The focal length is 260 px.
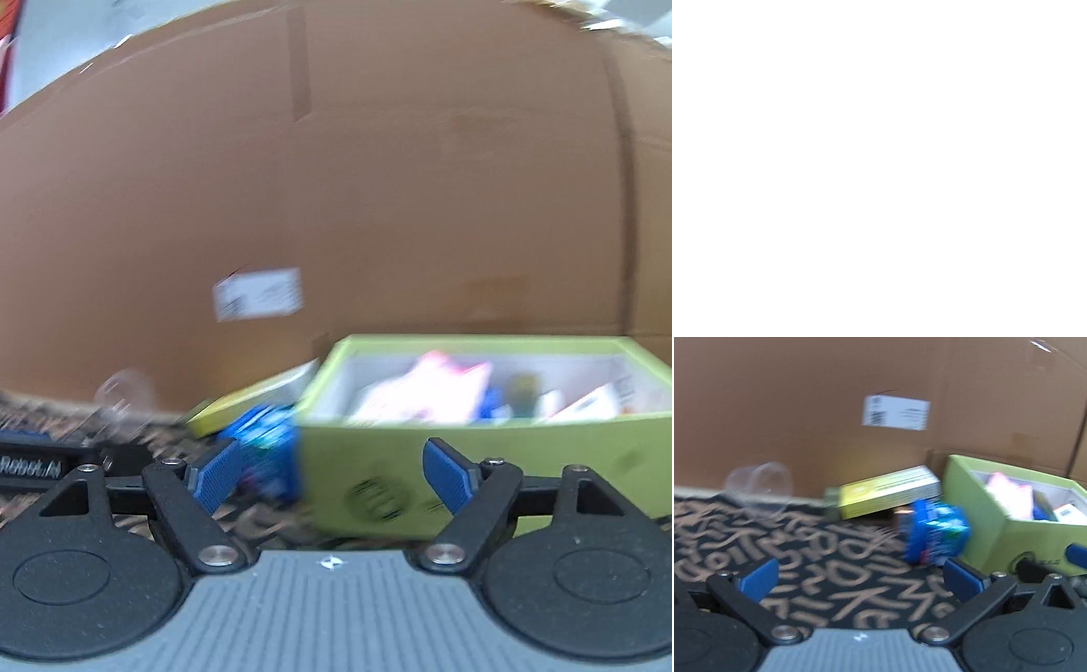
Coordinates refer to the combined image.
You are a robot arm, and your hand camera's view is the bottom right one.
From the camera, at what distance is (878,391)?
29.8 cm

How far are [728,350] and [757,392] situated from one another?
0.229 feet

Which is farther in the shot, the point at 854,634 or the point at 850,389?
the point at 850,389

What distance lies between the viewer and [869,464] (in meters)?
0.348

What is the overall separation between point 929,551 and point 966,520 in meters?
0.065

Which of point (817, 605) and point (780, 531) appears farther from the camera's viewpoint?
point (780, 531)

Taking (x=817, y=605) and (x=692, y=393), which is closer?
(x=817, y=605)

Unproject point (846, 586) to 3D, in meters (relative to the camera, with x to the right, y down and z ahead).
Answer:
(-0.030, 0.075, 0.228)

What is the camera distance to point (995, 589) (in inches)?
3.23

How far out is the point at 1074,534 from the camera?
236 mm

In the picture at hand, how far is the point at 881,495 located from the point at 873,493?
0.051 feet

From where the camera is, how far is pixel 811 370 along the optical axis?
27.0cm

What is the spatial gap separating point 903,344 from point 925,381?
5.5 centimetres

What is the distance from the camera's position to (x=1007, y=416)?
347mm

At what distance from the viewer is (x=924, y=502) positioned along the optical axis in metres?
0.283

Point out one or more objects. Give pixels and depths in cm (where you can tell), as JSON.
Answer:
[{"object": "blue packet", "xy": [935, 531], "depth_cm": 25.1}, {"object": "lime-green open box", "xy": [1032, 544], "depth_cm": 23.2}, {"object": "clear plastic cup", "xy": [761, 479]}, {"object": "flat yellow-green carton", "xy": [887, 493], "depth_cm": 30.9}, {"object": "large cardboard box", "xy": [824, 374], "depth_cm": 27.6}]

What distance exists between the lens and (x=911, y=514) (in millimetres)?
300

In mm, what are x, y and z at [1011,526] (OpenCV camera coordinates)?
(121, 21, 216)
